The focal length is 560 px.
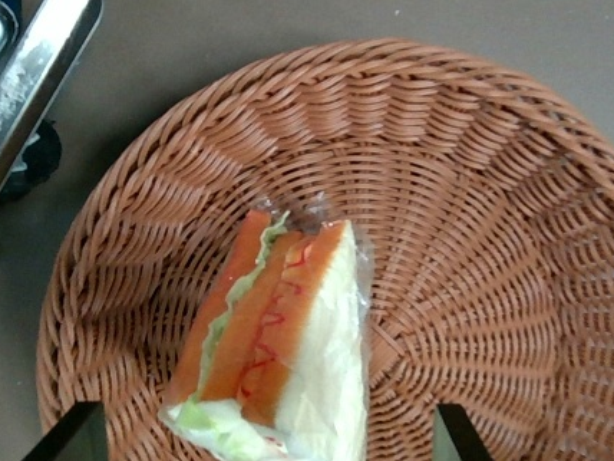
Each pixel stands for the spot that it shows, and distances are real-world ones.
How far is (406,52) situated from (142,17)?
134mm

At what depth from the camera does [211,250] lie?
27.6cm

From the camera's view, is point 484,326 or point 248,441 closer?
point 248,441

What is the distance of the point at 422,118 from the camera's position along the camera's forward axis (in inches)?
10.41

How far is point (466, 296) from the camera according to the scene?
28.2cm

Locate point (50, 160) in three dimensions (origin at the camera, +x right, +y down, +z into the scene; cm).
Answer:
(-12.2, -3.4, 26.7)

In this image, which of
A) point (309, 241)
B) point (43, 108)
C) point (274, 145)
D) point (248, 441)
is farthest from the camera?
point (274, 145)

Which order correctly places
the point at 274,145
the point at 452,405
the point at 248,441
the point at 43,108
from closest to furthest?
the point at 452,405, the point at 248,441, the point at 43,108, the point at 274,145

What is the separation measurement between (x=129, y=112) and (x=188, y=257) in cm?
7.9

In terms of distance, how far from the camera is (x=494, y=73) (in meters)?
0.238

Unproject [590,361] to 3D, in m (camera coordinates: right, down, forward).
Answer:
(0.146, 0.067, 0.282)

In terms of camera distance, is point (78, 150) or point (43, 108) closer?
point (43, 108)

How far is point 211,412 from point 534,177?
0.188 meters

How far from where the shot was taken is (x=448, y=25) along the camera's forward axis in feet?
0.951

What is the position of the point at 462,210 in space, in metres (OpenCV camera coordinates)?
(0.079, -0.010, 0.282)

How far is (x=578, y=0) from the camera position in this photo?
294 millimetres

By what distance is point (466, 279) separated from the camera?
281 mm

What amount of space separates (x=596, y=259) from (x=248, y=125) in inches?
7.02

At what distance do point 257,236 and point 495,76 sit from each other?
0.407 feet

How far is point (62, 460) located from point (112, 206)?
12.7 cm

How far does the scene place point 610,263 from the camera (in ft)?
0.863

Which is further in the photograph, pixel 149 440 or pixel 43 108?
pixel 149 440

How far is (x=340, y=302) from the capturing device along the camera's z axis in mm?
219
